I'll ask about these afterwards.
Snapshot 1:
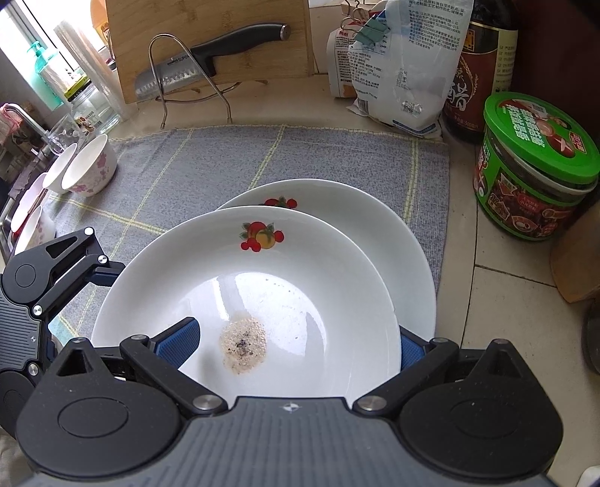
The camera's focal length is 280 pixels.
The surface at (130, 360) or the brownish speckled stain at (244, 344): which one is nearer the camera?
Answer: the surface at (130, 360)
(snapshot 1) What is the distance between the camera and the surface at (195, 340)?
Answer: about 12.2cm
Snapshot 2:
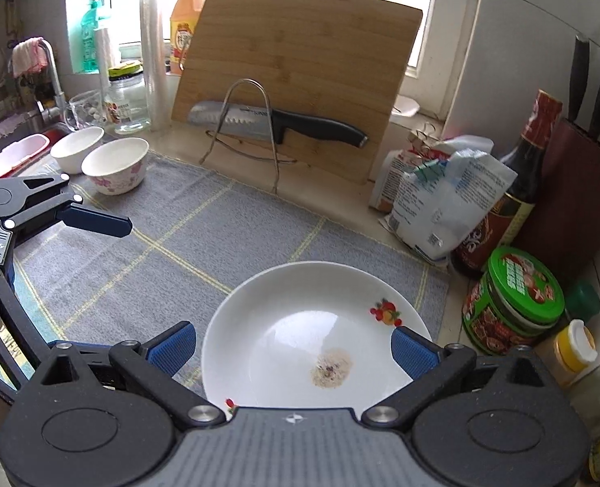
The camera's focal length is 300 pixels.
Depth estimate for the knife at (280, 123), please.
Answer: about 37.8cm
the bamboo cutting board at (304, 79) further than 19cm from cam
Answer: yes
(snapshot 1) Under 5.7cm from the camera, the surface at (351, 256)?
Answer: no
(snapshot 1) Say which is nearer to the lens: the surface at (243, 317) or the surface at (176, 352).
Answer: the surface at (176, 352)
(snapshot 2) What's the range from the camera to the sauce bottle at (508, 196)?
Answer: about 26.3cm
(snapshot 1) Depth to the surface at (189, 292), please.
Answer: about 16.1cm
